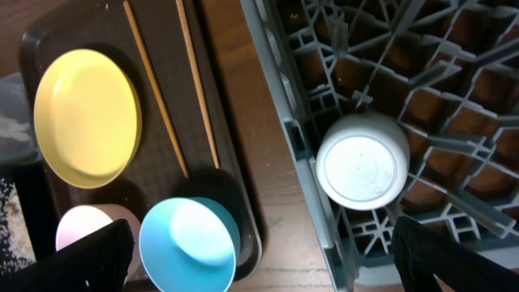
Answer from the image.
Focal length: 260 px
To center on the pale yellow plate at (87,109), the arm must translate left.
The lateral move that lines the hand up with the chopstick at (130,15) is 0.16 m to the left.
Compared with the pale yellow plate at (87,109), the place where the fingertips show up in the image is lower.
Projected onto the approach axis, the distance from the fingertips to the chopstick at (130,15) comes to 0.30 m.
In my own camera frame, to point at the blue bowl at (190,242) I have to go down.
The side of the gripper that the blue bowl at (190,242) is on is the left.
